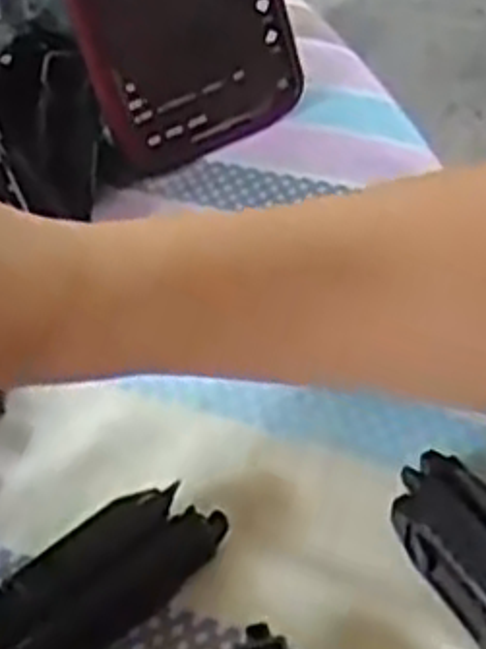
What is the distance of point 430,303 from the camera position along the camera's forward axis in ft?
0.98

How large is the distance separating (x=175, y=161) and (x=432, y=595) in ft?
0.62

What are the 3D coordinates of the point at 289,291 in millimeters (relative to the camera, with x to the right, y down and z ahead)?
(12, -8, 291)

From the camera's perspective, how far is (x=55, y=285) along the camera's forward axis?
0.889 feet

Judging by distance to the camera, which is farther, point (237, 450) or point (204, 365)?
point (237, 450)

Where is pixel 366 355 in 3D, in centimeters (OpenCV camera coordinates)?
(3.3, 0.8, 30.7)

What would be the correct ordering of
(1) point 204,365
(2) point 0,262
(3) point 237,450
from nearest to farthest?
(2) point 0,262 < (1) point 204,365 < (3) point 237,450

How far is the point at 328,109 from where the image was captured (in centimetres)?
43.4

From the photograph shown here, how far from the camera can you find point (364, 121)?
0.43m

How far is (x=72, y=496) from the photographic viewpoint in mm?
330

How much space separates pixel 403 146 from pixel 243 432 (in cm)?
13.6

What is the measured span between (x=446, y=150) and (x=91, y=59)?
50.99 inches

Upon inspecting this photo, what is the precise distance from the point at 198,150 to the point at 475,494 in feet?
0.59

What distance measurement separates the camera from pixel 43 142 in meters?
0.40

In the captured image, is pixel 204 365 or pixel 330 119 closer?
pixel 204 365

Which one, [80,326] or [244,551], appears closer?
[80,326]

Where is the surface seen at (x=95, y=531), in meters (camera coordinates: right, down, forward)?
(-0.037, 0.051, 0.298)

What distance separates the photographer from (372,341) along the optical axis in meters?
0.30

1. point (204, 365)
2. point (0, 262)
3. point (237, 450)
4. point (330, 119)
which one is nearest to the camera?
point (0, 262)

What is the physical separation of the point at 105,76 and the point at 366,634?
0.21 meters

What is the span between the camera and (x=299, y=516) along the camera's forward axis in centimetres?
31.8

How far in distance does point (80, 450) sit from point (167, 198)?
0.11m

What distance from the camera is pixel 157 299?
282mm
